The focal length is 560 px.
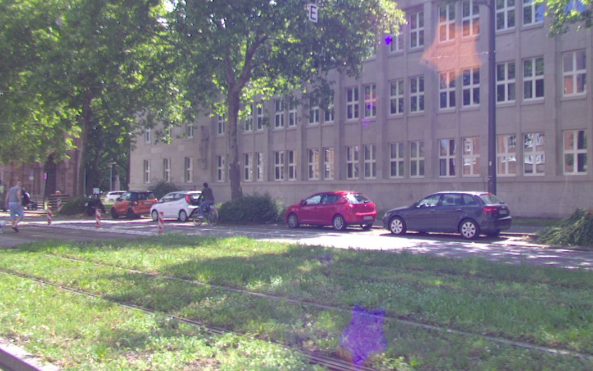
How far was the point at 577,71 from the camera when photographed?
2412 centimetres

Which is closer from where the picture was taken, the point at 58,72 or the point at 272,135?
the point at 58,72

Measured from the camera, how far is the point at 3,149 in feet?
192

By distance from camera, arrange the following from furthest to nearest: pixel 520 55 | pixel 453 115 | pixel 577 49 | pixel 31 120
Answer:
pixel 31 120, pixel 453 115, pixel 520 55, pixel 577 49

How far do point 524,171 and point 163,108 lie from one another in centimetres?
1885

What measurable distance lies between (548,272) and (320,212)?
497 inches

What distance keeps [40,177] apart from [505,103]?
5808 cm

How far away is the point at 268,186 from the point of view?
38484 millimetres

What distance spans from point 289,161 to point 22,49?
1665 cm

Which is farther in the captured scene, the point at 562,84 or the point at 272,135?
the point at 272,135

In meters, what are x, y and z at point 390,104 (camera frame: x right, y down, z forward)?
(5.42, -4.49, 31.75)

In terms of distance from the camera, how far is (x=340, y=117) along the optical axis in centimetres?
3407

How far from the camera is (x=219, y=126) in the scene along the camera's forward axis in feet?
145

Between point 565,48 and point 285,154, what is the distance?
19.0m

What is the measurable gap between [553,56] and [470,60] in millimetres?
4429

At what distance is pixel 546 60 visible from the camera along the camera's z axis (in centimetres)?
2468

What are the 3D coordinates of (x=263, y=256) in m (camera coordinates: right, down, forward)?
(-0.64, 1.39, 11.43)

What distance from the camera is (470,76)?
27.9m

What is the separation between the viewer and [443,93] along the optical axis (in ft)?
95.8

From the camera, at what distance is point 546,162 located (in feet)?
81.6

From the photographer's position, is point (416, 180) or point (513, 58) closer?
point (513, 58)

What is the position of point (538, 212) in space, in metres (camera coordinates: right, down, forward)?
(11.10, 1.19, 24.91)

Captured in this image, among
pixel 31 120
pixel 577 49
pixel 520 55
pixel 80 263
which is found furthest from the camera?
pixel 31 120
